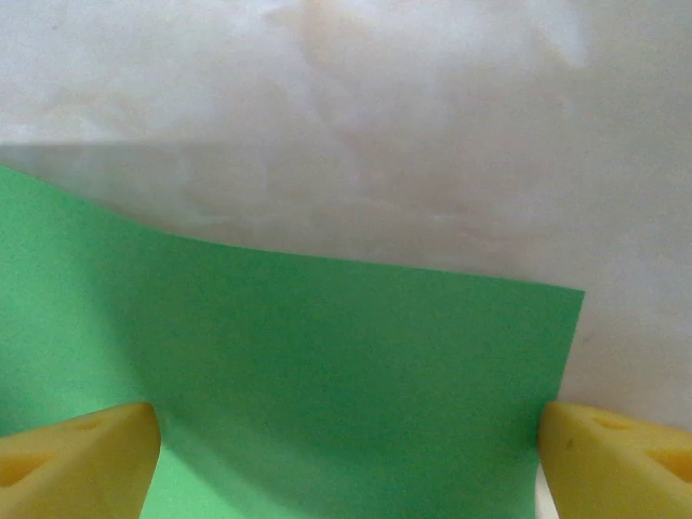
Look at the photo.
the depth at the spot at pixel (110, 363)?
4.2 inches

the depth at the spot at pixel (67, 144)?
4.0 inches

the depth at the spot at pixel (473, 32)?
3.3 inches

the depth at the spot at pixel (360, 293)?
3.7 inches

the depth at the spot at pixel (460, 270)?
3.6 inches

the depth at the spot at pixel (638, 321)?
3.4 inches

